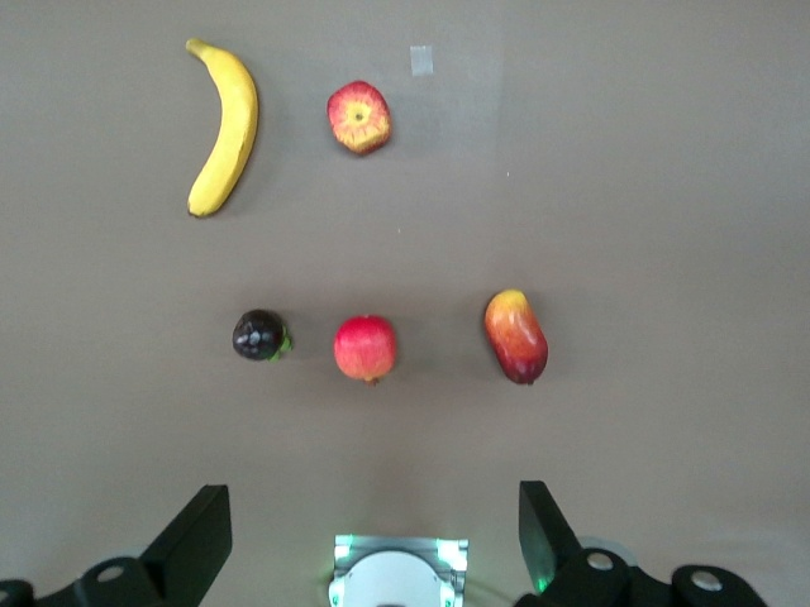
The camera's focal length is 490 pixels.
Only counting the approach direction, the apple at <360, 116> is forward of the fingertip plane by 373 millimetres.
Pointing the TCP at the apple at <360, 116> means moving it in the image up.
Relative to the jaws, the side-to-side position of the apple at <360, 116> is 42 millimetres to the left.
